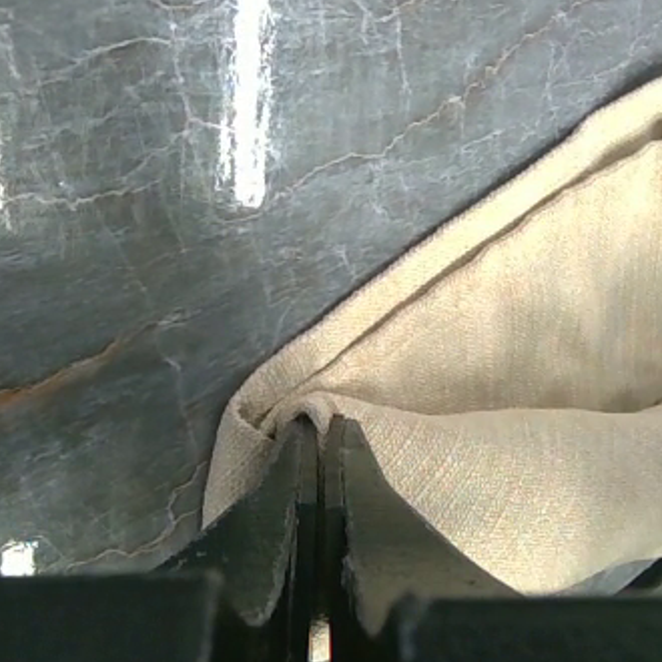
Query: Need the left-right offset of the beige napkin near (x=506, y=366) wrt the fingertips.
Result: I'd say 0.047 metres to the right.
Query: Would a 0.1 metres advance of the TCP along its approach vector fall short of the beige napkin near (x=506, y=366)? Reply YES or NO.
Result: NO
